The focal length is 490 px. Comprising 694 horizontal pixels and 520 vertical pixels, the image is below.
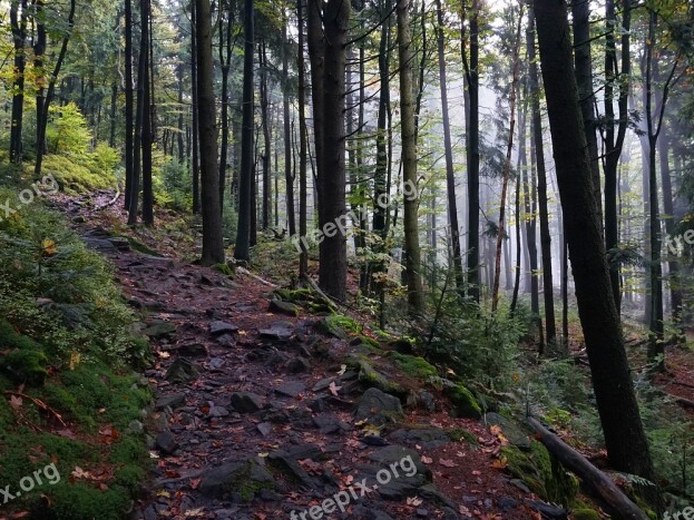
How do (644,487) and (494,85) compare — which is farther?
(494,85)

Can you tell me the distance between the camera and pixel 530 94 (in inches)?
622

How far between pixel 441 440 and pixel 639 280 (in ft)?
69.8

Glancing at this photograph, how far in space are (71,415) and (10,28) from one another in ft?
49.2

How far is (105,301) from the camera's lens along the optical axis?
233 inches

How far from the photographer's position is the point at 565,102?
494 cm

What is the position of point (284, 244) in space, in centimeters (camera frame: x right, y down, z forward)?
(-253, -65, 2053)

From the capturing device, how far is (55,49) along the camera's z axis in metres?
28.6

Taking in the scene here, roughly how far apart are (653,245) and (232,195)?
24596mm

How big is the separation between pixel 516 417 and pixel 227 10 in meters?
15.6

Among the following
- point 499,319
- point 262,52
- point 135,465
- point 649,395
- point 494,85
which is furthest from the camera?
point 494,85

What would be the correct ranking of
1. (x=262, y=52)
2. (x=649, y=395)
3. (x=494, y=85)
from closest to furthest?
1. (x=649, y=395)
2. (x=262, y=52)
3. (x=494, y=85)

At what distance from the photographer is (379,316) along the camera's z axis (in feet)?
33.0

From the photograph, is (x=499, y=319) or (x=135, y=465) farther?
(x=499, y=319)

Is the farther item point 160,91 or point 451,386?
point 160,91

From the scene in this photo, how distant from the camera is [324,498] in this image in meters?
3.84

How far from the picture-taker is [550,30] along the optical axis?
4.94m

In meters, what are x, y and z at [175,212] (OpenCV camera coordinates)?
(-7.56, -2.13, 22.43)

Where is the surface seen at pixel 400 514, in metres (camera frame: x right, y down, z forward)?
(0.40, 1.89, 3.69)

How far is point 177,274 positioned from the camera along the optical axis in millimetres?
10227

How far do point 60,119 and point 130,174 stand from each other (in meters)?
6.96

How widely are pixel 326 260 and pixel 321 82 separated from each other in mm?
3928

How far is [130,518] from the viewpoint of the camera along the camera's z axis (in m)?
3.37
